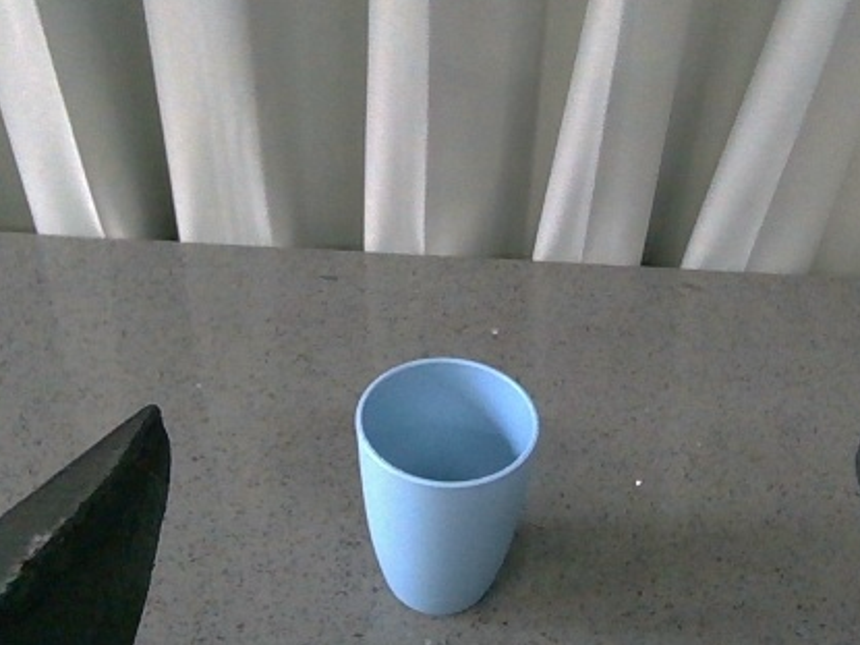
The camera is thirty-five centimetres above the table.
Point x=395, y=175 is seven centimetres above the table.
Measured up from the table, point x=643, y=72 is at seventeen centimetres.
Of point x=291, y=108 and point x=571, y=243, point x=571, y=243 is lower.
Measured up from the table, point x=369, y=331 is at zero centimetres.
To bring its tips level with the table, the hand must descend twenty-eight centimetres.
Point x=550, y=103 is thirteen centimetres above the table.
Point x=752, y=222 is five centimetres above the table.
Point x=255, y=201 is five centimetres above the table.
